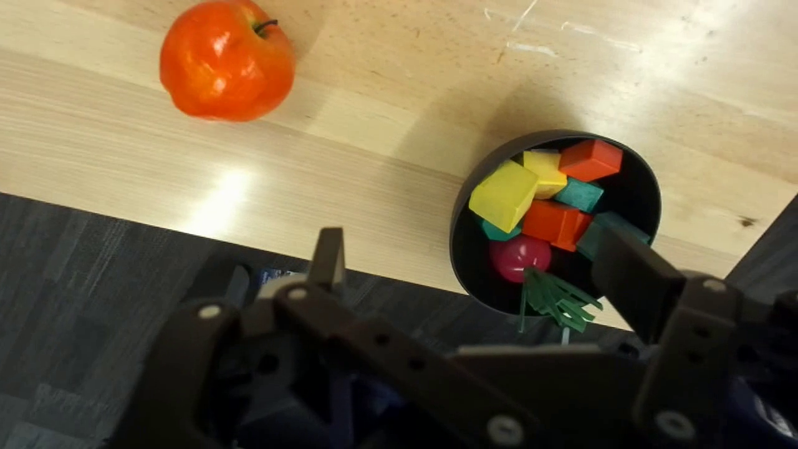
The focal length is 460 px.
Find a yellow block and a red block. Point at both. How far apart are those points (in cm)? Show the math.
Yellow block: pixel (502, 195), depth ≈ 35.2 cm
Red block: pixel (591, 158), depth ≈ 34.3 cm
Offset in the image plane ≈ 7.0 cm
Depth offset = 35.2 - 34.3 = 0.9 cm
Straight-line distance = √(offset in the image plane² + depth offset²) = √(7.0² + 0.9²) = 7.1 cm
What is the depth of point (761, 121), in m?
0.392
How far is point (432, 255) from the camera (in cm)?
43.4
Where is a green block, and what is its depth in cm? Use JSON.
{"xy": [580, 195], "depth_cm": 39.1}
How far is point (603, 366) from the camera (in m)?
0.090
